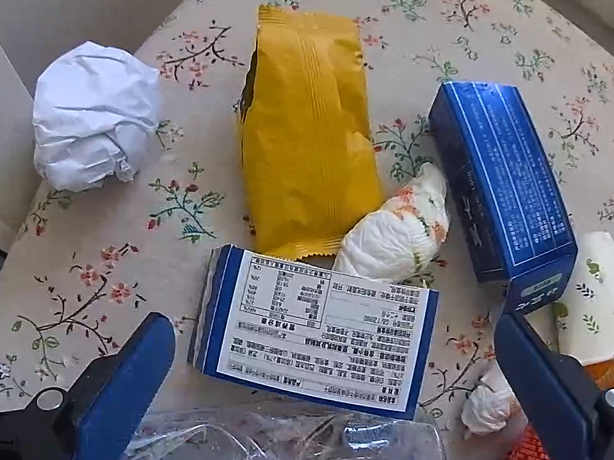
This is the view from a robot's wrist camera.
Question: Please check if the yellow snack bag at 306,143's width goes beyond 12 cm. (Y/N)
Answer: N.

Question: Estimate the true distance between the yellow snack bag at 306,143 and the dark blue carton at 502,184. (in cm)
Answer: Close to 10 cm.

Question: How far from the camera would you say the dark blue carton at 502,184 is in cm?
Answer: Close to 19 cm.

